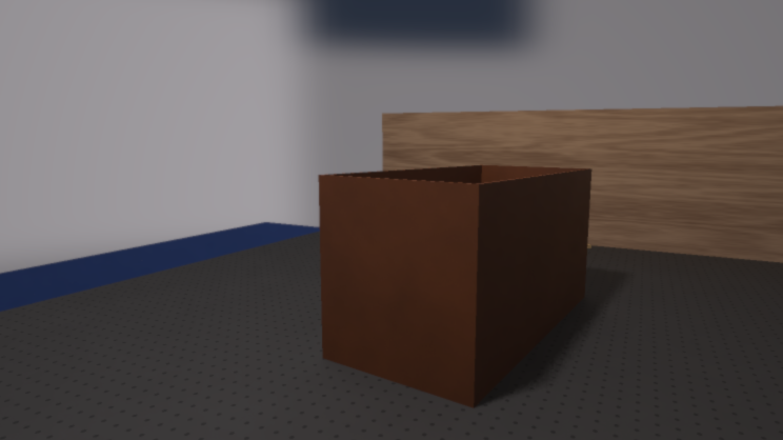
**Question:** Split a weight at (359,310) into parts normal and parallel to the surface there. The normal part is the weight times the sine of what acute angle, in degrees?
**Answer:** 0°

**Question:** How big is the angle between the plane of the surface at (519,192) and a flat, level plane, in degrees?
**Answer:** 90°

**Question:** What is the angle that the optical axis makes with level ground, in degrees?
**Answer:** 9°

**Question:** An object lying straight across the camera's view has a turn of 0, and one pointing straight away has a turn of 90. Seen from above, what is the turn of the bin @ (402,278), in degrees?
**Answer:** 53°

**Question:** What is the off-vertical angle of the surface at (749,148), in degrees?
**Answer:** 0°

